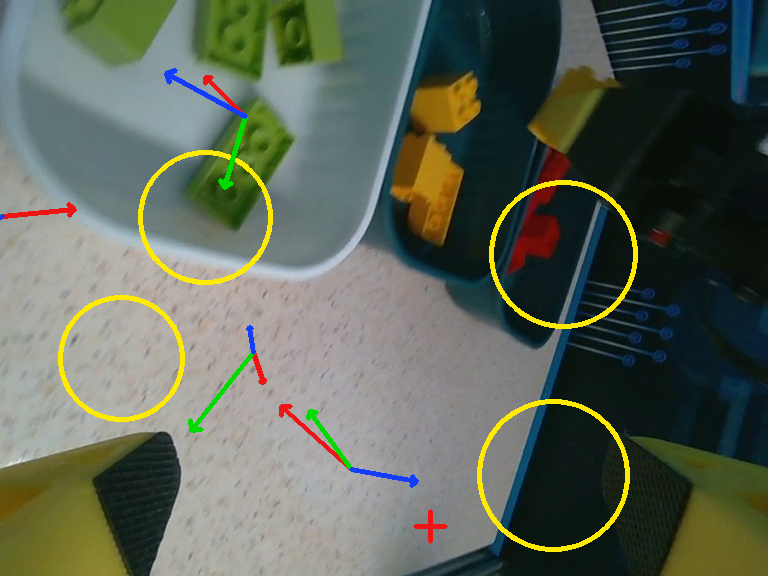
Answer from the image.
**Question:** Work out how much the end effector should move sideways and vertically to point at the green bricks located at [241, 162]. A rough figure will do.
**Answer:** 79 mm left; 20 mm up

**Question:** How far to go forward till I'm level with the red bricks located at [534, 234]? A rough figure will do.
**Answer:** 397 mm

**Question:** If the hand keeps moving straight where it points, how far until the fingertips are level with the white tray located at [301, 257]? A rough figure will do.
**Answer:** 150 mm

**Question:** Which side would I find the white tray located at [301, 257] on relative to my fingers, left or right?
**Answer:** left

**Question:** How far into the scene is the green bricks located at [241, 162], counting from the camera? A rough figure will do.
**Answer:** 245 mm

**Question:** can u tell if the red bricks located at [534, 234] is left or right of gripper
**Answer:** right

